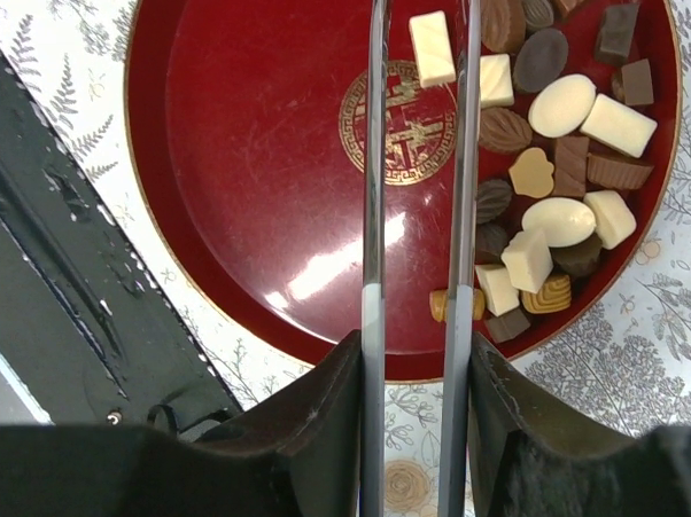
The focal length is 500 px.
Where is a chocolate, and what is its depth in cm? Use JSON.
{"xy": [541, 60], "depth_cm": 26.3}
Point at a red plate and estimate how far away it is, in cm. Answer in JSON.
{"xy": [247, 80], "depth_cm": 29.0}
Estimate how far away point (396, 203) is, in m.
0.30
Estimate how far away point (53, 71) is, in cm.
29.8
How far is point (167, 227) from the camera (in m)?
0.29
